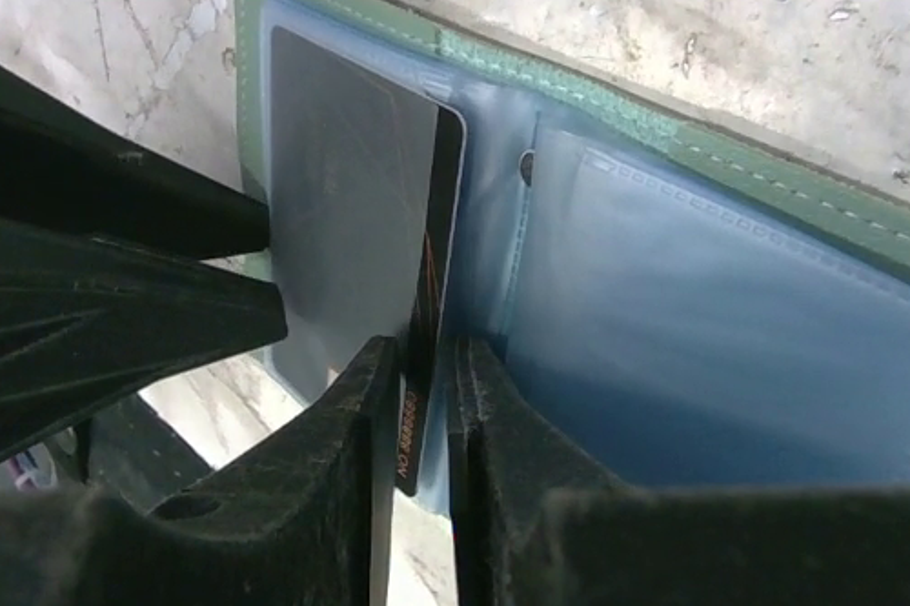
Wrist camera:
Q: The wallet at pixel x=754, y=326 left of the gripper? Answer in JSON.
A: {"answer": false}
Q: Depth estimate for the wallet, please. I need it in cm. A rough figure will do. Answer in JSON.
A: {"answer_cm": 11}
